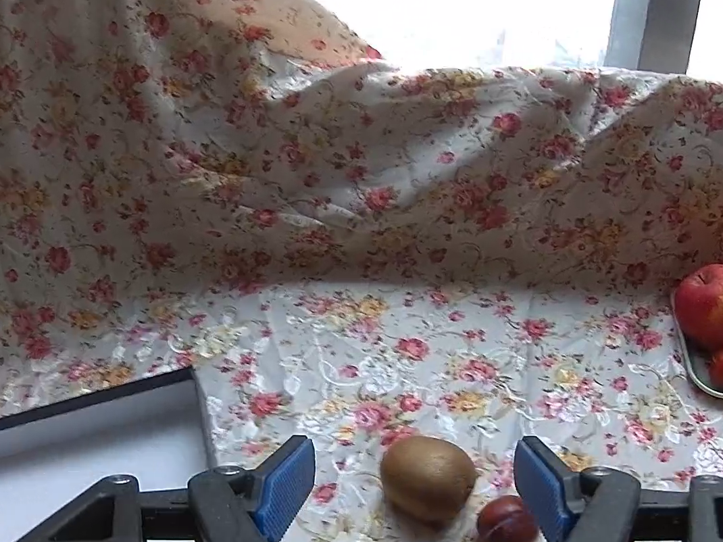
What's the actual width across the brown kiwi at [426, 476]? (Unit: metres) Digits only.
0.055
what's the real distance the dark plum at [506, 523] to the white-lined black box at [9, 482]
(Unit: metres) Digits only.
0.355
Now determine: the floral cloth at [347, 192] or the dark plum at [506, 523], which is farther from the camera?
floral cloth
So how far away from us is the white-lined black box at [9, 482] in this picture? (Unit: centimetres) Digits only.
27.1
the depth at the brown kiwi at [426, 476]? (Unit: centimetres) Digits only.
27.1
